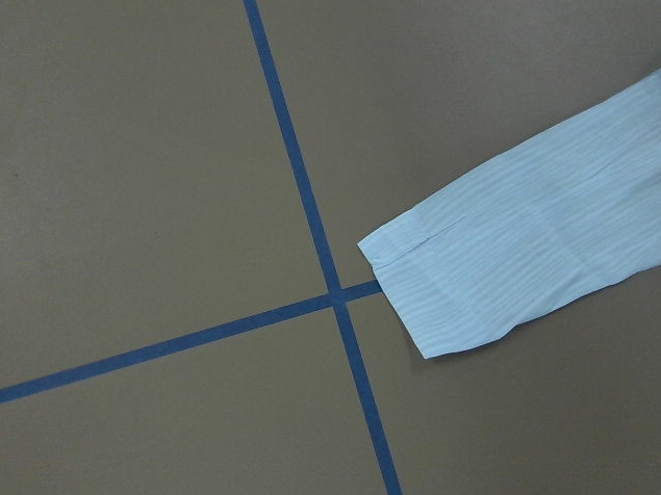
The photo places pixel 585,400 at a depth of 34 centimetres.
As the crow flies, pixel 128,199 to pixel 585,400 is 36 centimetres.
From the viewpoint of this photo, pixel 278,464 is 33 centimetres away.
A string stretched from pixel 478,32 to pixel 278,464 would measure 36 centimetres.
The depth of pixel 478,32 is 39 centimetres.
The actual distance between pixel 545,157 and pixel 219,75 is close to 26 centimetres.
